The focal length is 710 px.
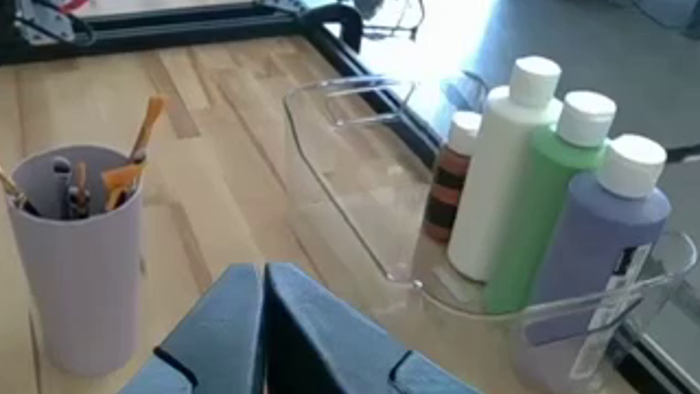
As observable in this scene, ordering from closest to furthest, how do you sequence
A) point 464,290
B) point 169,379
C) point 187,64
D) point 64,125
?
1. point 169,379
2. point 464,290
3. point 64,125
4. point 187,64

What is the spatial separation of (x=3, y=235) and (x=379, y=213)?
11.98 inches

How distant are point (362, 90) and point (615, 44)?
256.7 cm

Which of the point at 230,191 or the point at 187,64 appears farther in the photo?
the point at 187,64

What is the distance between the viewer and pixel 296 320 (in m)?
0.085

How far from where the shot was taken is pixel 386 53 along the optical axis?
2775 millimetres

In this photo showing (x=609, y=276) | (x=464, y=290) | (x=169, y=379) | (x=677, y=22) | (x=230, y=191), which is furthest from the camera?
(x=677, y=22)

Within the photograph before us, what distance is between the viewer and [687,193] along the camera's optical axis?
2226mm

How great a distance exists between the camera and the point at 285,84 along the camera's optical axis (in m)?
0.771

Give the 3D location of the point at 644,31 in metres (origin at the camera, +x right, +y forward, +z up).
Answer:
(1.188, 3.187, 0.686)

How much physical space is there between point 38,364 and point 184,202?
0.639ft

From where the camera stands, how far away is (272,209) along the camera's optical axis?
1.922ft

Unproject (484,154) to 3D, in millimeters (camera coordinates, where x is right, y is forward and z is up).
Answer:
(87, 499, 29)

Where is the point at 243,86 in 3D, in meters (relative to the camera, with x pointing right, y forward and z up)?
(-0.115, 0.756, 0.119)

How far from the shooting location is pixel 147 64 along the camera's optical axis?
0.775 metres

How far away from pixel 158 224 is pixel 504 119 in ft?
0.879

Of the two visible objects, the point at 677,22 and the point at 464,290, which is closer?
the point at 464,290

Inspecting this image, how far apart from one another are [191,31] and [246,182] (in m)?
0.299

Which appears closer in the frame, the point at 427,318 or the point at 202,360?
the point at 202,360

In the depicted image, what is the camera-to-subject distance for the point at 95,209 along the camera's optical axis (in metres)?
0.384

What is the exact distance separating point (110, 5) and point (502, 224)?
1.991 ft

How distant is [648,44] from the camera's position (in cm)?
308.4

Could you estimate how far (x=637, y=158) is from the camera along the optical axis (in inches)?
15.21
